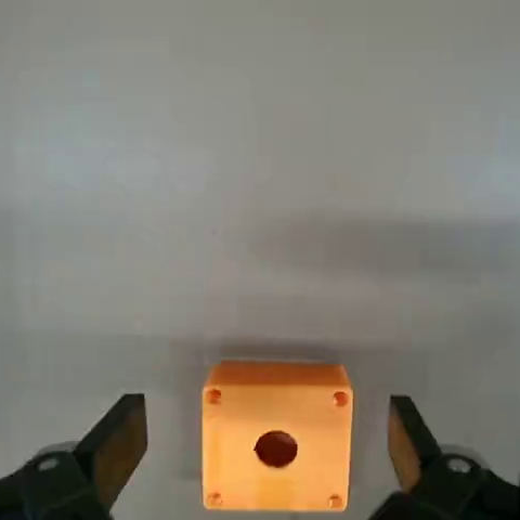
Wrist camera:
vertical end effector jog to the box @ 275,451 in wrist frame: 0.055 m down.
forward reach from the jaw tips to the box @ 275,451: 0.058 m.
